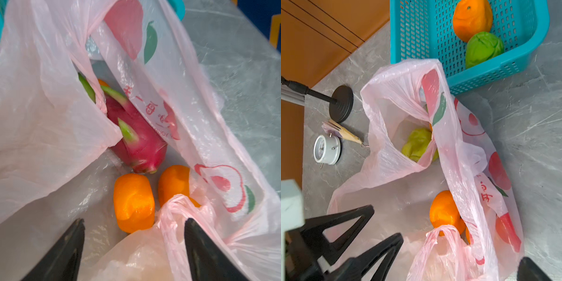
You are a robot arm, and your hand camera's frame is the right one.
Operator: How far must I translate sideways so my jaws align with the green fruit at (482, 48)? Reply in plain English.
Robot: With respect to the gripper tips, the lateral displacement of the green fruit at (482, 48) is 7.7 cm right.
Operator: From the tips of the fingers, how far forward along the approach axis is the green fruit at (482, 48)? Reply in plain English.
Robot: Looking down the gripper's axis, the fingertips are behind the green fruit at (482, 48) by 29.2 cm.
